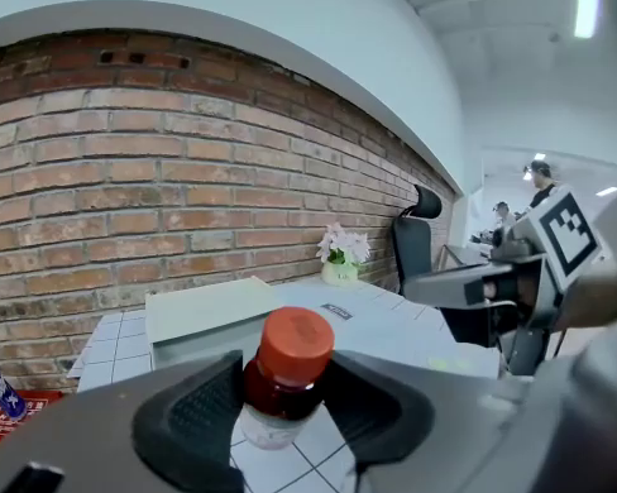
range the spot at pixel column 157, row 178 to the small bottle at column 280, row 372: 0.478 m
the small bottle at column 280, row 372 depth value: 0.067 m
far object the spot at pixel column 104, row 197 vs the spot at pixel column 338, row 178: the spot at pixel column 338, row 178
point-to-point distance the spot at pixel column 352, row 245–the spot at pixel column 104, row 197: 0.662 m
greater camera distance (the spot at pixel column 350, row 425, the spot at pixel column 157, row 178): the spot at pixel column 157, row 178
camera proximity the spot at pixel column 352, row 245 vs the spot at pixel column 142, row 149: the spot at pixel column 142, row 149
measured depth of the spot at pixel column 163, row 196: 0.360 m
